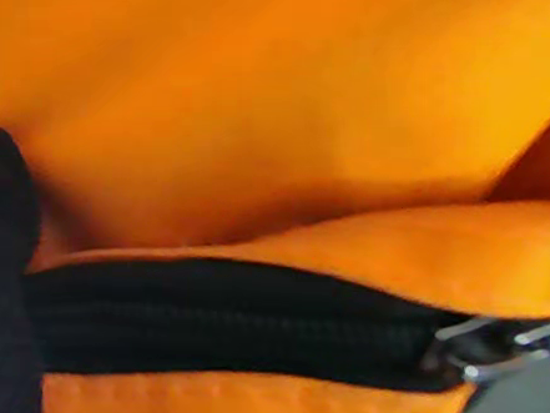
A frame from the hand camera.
Check: the surface at (x=278, y=323) nearer than 4 cm to camera? Write 1 for yes and 0 for no.
=> 0
Find the distance between the surface at (x=338, y=348) and the black zipper at (x=230, y=322). Report lengths in cm.
=> Close to 1.5 cm.
Quick one: depth of the black zipper at (x=230, y=322) in cm?
=> Roughly 9.4 cm from the viewpoint.
